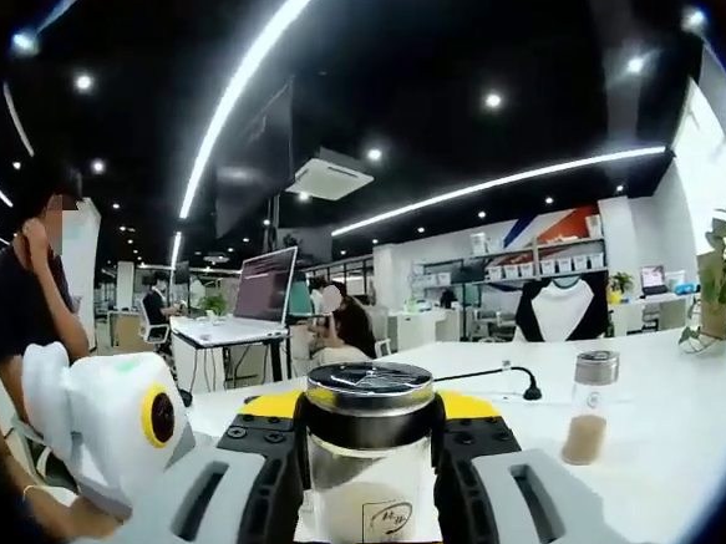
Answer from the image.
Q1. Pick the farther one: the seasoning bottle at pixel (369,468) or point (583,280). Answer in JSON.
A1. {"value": "point (583,280)"}

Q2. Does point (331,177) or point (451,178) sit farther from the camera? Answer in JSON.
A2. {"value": "point (451,178)"}

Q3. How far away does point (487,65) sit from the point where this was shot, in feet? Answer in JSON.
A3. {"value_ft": 5.4}

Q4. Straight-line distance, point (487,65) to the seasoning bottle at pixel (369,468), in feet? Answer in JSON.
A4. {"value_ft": 9.2}

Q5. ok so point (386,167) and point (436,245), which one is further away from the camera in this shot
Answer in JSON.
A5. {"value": "point (436,245)"}

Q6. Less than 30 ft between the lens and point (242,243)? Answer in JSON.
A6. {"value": true}

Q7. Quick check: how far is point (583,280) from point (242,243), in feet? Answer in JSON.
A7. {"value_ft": 18.4}

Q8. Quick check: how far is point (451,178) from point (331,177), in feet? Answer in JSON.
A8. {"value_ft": 6.5}

